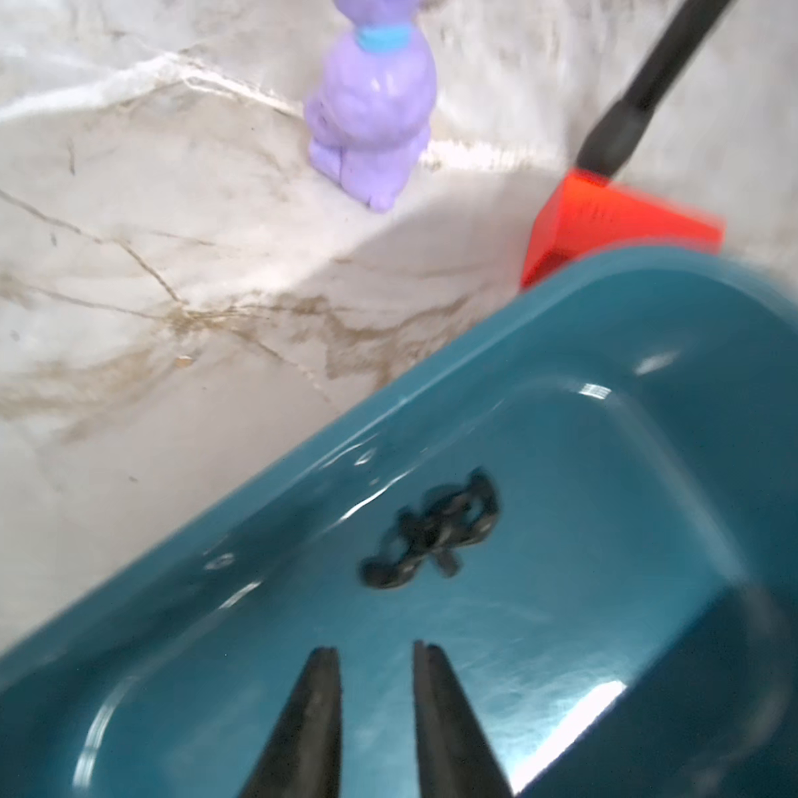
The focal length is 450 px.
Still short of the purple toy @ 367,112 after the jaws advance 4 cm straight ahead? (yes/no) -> Yes.
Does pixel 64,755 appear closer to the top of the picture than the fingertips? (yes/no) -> No.
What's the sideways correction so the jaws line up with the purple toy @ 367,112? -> It's 0.3 cm to the left.
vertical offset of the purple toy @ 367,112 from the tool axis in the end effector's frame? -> 10.2 cm up in the tool frame.
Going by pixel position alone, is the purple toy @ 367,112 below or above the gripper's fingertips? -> The purple toy @ 367,112 appears above the gripper's fingertips in the picture.
